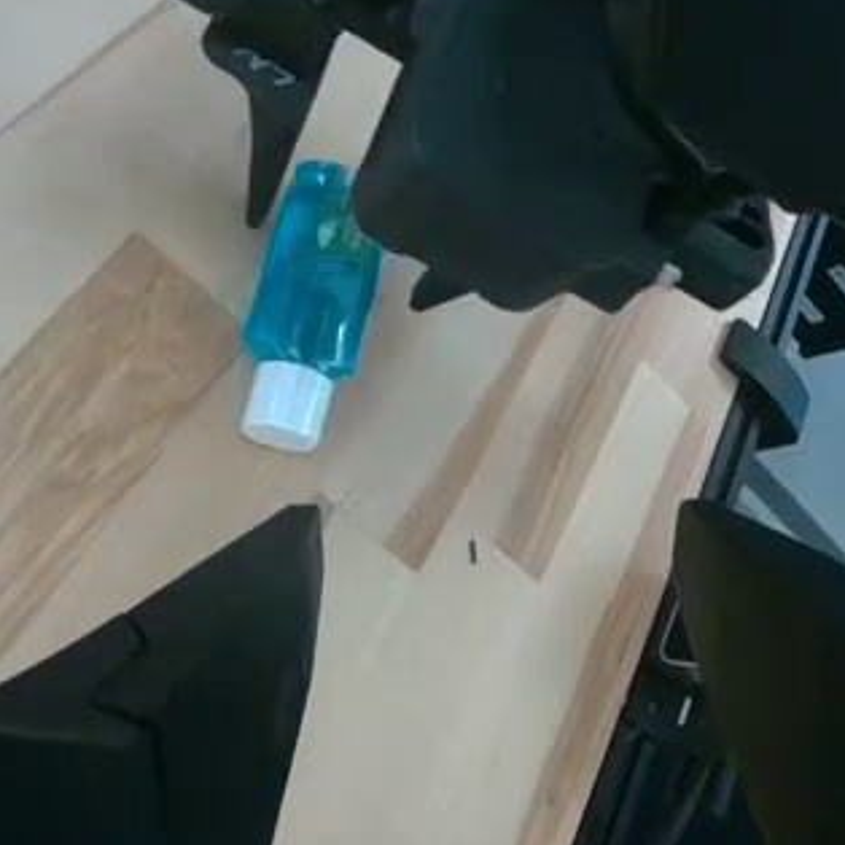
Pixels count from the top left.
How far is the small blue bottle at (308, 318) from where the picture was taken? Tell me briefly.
0.250 m or so.
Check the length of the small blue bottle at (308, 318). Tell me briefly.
I'd put the small blue bottle at (308, 318) at 0.086 m.
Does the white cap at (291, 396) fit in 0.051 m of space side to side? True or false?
True
